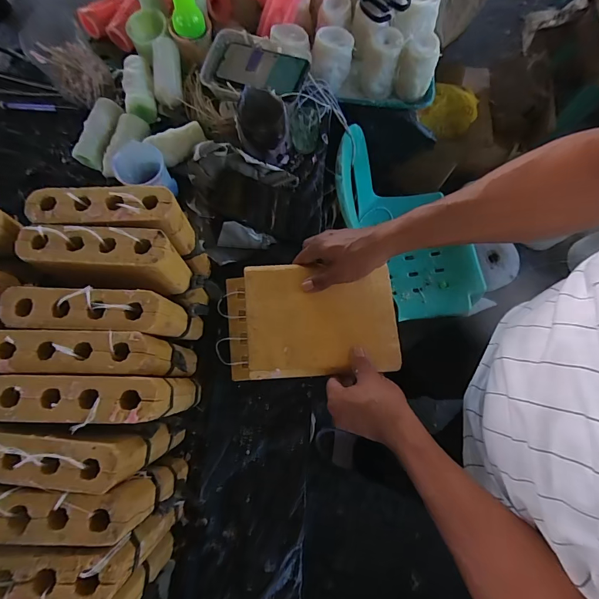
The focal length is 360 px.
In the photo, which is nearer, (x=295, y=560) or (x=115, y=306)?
(x=115, y=306)

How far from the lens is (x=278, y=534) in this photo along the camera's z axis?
50.9 centimetres

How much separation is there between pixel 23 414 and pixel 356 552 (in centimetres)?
109.5

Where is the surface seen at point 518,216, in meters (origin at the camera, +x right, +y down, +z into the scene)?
(0.232, -0.088, 0.384)

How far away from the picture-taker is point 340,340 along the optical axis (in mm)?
497

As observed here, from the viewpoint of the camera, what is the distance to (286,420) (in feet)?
1.77

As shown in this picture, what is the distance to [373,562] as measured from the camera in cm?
108.4

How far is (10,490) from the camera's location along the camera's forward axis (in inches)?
13.11

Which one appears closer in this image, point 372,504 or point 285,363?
point 285,363

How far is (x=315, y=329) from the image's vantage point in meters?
0.50

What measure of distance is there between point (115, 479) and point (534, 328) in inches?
15.86

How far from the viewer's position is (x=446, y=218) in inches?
16.30

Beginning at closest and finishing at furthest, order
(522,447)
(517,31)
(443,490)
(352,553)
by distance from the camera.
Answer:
(522,447) → (443,490) → (352,553) → (517,31)

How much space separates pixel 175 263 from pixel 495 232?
0.37 meters

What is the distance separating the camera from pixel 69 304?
37.4 cm

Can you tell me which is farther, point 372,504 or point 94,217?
point 372,504

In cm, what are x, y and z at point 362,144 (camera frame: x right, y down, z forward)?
(13.0, -32.4, 75.4)

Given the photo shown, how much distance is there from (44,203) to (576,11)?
6.167 ft

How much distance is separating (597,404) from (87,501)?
41.7cm

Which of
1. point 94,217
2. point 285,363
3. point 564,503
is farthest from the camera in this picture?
point 285,363

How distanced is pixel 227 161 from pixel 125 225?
254mm

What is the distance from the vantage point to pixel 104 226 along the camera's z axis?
0.40 m

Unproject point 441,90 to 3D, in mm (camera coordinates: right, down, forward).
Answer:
(434, -641, 1108)
